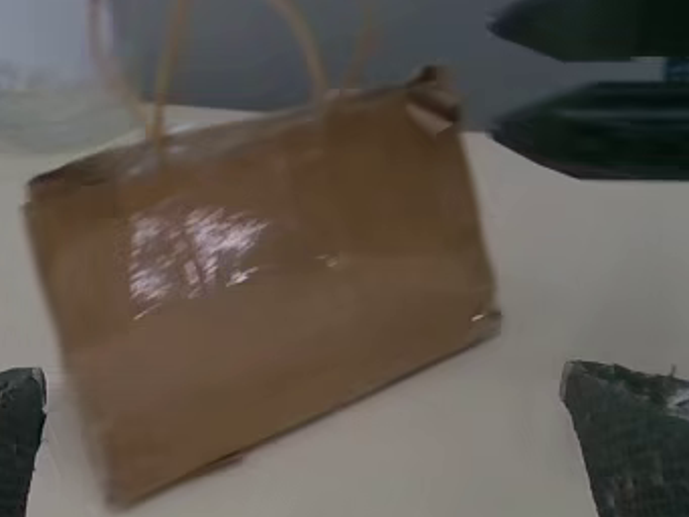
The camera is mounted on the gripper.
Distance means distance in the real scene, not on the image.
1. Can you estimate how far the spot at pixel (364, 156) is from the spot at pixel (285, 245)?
5.4 centimeters.
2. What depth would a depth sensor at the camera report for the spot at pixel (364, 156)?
35.7 centimeters.
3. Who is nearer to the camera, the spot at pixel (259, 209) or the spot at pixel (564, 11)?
The spot at pixel (564, 11).
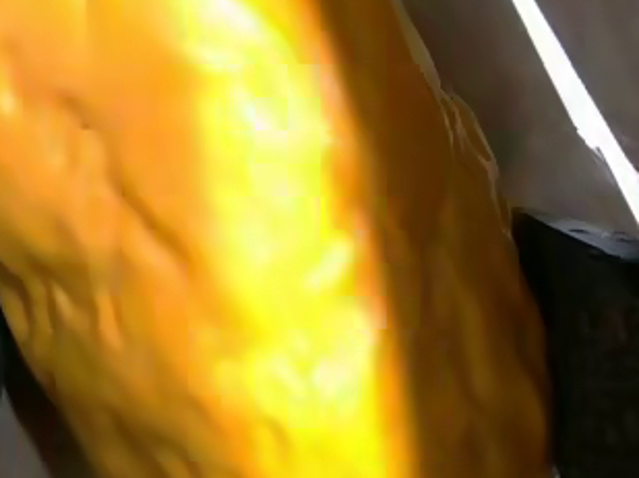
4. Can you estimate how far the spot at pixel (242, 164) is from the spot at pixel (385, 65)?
1.6 centimeters.
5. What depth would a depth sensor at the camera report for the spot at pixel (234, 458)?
7.1 centimeters.
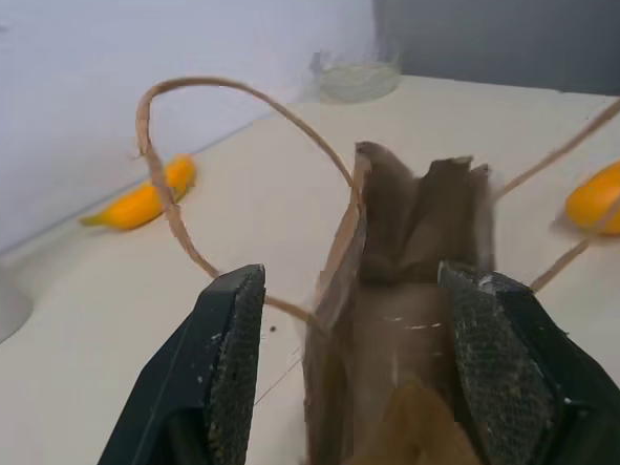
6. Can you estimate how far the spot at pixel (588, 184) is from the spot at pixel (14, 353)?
50.9 centimeters.
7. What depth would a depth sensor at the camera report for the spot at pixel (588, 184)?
32.3 centimeters.
